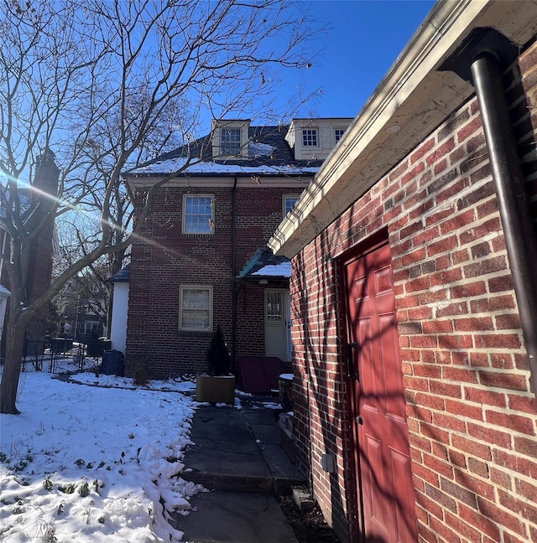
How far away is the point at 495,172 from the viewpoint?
1.40 m

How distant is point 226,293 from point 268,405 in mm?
4420

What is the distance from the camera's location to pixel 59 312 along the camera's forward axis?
98.1 ft

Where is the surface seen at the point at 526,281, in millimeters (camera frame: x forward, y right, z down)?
(1273, 924, 35)

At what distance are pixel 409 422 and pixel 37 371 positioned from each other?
13.1 m

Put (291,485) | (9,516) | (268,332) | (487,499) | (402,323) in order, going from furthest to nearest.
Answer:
1. (268,332)
2. (291,485)
3. (9,516)
4. (402,323)
5. (487,499)

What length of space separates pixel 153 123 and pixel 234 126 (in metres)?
6.91

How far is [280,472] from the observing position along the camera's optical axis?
4.38 meters

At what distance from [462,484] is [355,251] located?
6.17 feet

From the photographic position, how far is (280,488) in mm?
4156

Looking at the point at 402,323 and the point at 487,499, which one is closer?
the point at 487,499

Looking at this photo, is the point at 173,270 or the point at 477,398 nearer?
the point at 477,398

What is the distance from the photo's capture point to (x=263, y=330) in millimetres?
11414

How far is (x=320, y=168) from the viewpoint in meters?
3.18

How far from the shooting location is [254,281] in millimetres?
11375

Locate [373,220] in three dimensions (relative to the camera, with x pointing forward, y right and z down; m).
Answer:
(2.59, 0.77, -0.37)

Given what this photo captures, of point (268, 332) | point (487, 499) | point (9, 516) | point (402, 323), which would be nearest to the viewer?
point (487, 499)

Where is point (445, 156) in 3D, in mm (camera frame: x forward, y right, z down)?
(1806, 897, -586)

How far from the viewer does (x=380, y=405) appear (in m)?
2.72

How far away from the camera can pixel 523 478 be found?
1316 mm

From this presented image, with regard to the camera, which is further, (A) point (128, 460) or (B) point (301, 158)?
(B) point (301, 158)

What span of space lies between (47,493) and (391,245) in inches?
147

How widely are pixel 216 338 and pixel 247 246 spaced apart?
13.5 feet
